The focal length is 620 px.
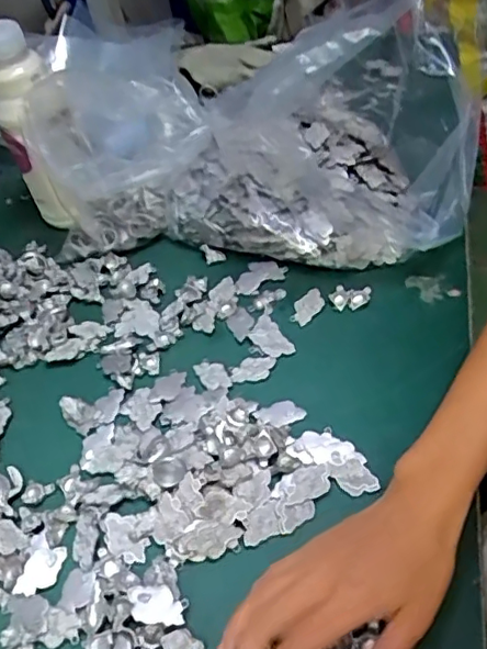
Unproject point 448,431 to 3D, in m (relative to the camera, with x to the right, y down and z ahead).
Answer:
(0.125, 0.065, 0.380)

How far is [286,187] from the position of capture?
572 mm

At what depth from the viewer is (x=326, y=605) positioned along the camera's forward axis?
13.12 inches

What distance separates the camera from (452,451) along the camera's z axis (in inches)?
14.40

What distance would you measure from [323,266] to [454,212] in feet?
0.40

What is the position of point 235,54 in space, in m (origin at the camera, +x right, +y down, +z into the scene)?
(-0.010, -0.348, 0.806)

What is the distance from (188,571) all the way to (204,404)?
4.93 inches

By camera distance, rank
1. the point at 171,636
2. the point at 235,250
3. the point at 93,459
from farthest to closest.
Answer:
the point at 235,250, the point at 93,459, the point at 171,636

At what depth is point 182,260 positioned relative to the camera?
60.2cm

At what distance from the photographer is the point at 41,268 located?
60.4 centimetres

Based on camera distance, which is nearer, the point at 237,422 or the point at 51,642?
the point at 51,642

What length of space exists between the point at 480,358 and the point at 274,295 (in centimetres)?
19.7

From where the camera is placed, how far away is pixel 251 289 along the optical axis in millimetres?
560

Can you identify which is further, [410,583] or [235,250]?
[235,250]

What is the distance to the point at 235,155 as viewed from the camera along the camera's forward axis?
58.3 cm

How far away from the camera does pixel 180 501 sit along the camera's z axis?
0.42 metres

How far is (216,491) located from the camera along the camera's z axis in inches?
16.77

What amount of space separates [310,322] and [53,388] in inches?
8.83

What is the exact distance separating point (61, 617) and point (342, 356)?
271mm

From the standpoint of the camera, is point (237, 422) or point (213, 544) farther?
point (237, 422)

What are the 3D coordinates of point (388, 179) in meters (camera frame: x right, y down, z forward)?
(0.140, -0.139, 0.597)

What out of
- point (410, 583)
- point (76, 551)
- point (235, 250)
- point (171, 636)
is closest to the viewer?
point (410, 583)

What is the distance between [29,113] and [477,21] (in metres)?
1.25
